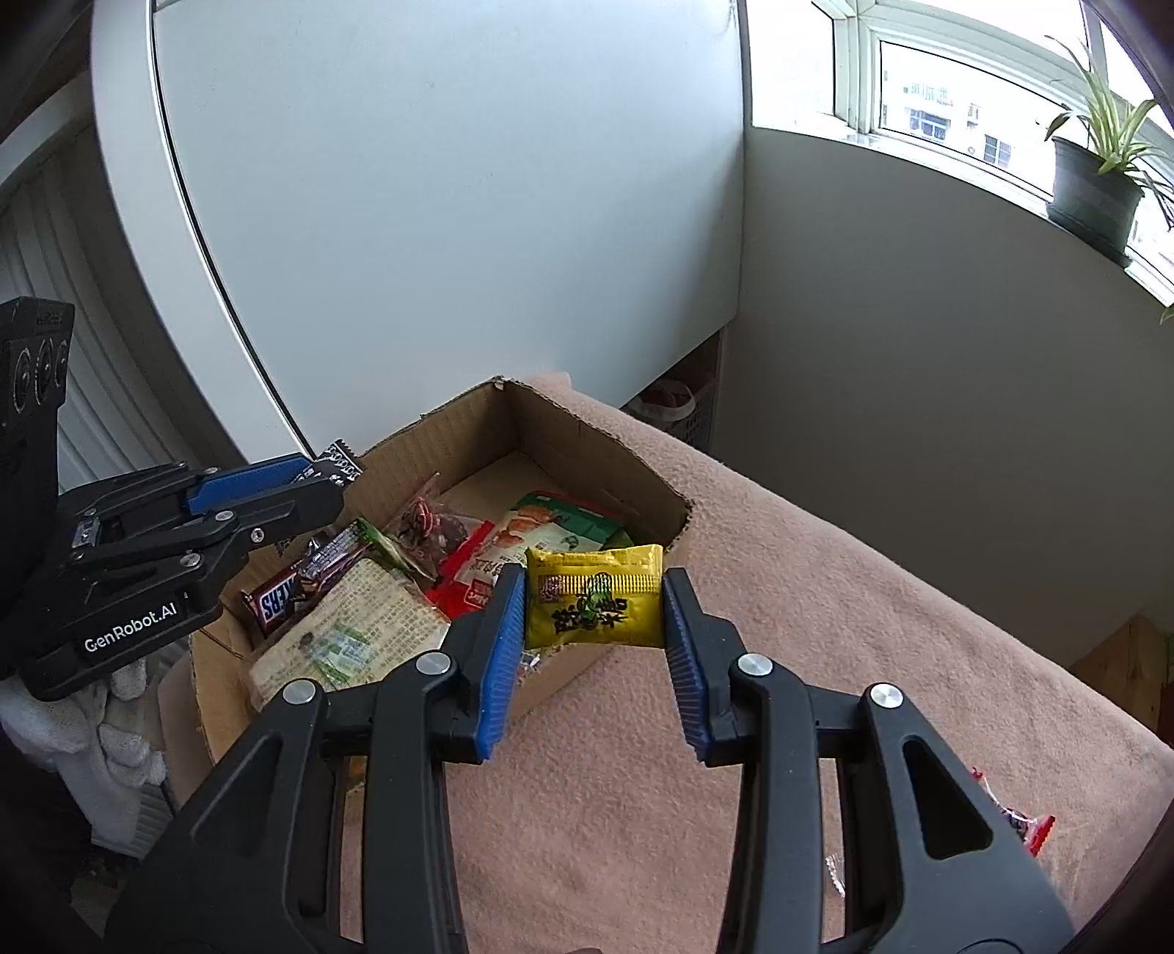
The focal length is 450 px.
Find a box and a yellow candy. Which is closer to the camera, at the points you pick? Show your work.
Box: at (499, 442), depth ≈ 30.9 cm
Yellow candy: at (605, 594), depth ≈ 10.9 cm
Comparison: 10.9 < 30.9
Closer to the camera: yellow candy
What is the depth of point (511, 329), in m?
0.373
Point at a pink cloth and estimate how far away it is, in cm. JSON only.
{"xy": [593, 833], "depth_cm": 15.2}
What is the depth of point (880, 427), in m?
0.598
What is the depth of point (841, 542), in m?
0.242
